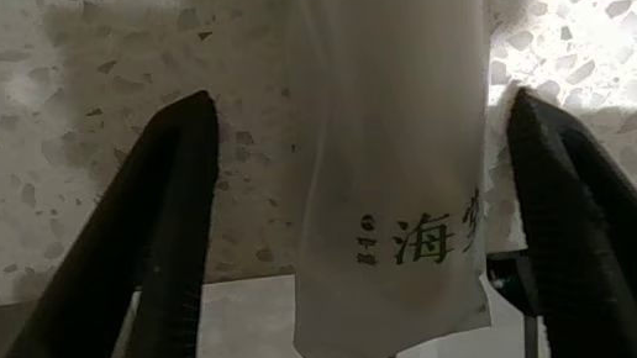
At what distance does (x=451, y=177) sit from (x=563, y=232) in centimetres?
1.8

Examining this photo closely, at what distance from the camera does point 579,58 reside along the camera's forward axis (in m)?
0.124

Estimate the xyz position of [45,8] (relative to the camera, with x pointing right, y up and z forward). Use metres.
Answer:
(-0.041, 0.026, 0.118)

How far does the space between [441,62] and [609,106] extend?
0.034 metres

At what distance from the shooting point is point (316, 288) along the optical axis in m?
0.131

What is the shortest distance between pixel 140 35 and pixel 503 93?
57mm

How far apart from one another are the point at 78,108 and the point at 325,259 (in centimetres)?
4.6

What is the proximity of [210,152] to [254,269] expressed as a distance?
0.095 ft

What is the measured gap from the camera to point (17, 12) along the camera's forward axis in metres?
0.118

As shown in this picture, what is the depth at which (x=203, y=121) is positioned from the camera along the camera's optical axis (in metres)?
0.118

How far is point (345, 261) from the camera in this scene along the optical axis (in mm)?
124

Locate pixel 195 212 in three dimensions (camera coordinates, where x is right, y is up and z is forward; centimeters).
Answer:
(-1.7, -0.5, 11.0)

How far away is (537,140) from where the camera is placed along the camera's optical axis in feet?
0.390

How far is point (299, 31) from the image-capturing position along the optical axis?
0.389 ft

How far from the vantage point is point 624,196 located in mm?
107

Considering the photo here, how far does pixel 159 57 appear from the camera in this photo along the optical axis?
122 millimetres

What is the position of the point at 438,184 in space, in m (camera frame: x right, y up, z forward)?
(0.017, -0.001, 0.117)
